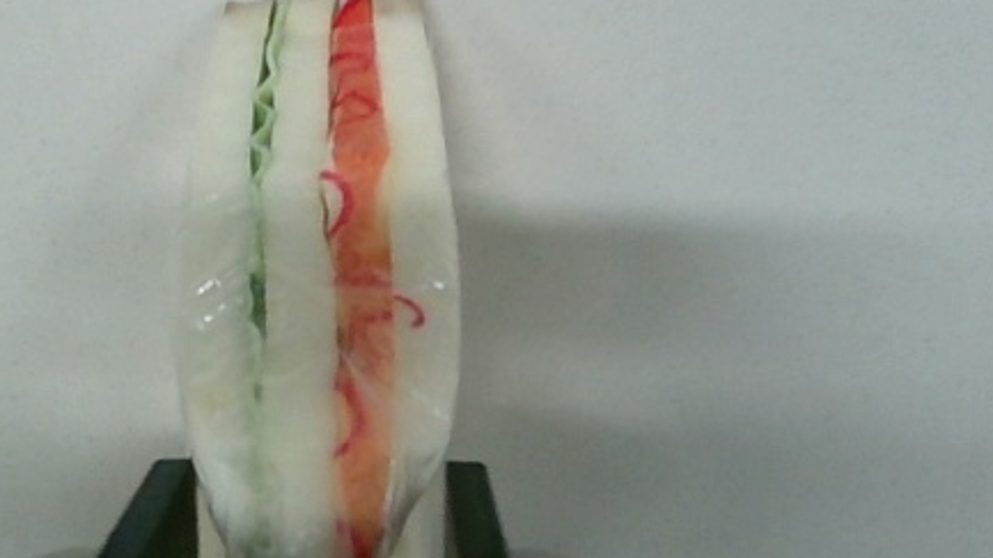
Quick one: fingertip distance to the sandwich near (319,343)?
A) 7.3 centimetres
B) 1.7 centimetres
C) 3.5 centimetres
D) 0.8 centimetres
=> C)
